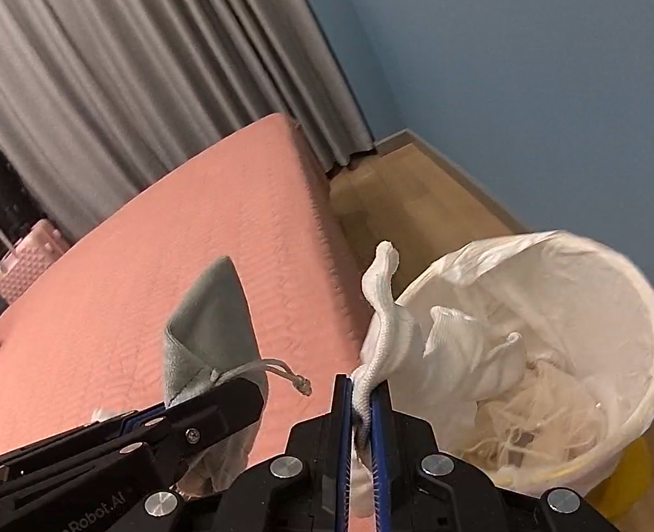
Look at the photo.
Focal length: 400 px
**What's the z-distance of the limp white sock at (405, 336) from the camera?**
125 mm

**Who's farther from the camera here, the surface at (160, 141) or the surface at (196, 159)?**
the surface at (160, 141)

**How far into the scene is the white plastic bag at (636, 297), counting from the camera?**
257 mm

**what is distance of the surface at (274, 141) to the camera**
994 mm

